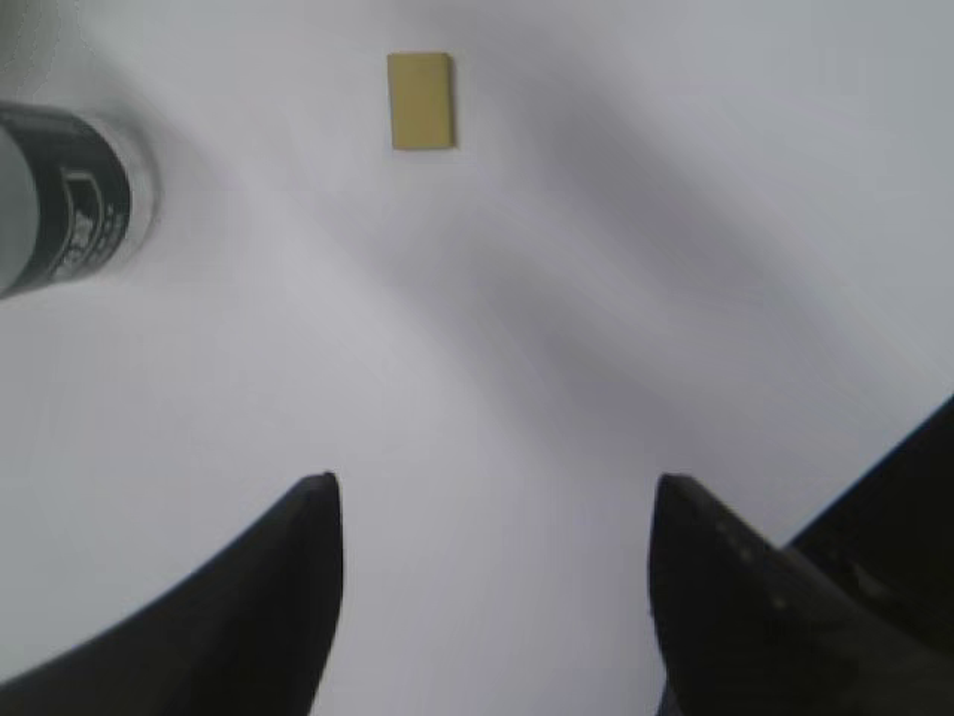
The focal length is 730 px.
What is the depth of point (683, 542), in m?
0.101
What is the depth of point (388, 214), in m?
0.267
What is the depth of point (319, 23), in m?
0.253
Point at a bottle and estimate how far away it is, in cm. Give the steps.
Pixel: (78, 175)
Opposite edges: (79, 115), (79, 278)
Apparent span = 278 - 115 = 163 px
Real span ≈ 5.0 cm
Depth = focal length × real span / apparent span = 730 × 5.0 / 163 = 22.4 cm
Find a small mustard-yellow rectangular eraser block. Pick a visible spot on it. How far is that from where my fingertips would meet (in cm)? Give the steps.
Where the fingertips would meet: at (490, 524), depth ≈ 12.0 cm
Small mustard-yellow rectangular eraser block: at (419, 75), depth ≈ 24.5 cm
Ahead = object depth - fingertip depth = 24.5 - 12.0 = 12.5 cm
Right of the fingertips ≈ -2.1 cm
Down from the fingertips ≈ -11.7 cm
Total distance = √(ahead² + right² + down²) = √(12.5² + (-2.1)² + (-11.7)²) = 17.2 cm
